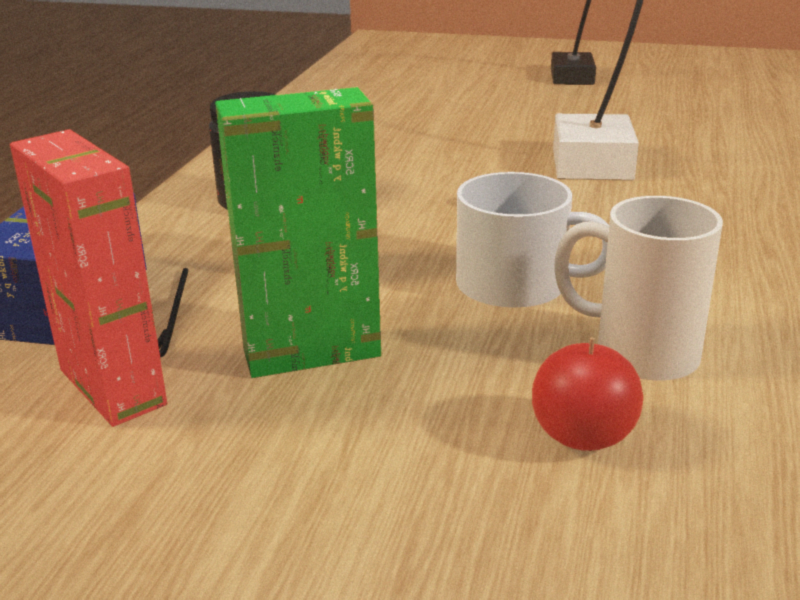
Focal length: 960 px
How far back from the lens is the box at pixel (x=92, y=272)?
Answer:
55.3 cm.
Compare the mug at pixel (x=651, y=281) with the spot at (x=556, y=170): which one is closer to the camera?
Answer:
The mug at pixel (x=651, y=281).
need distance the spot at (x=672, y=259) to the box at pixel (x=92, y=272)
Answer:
34.8 cm.
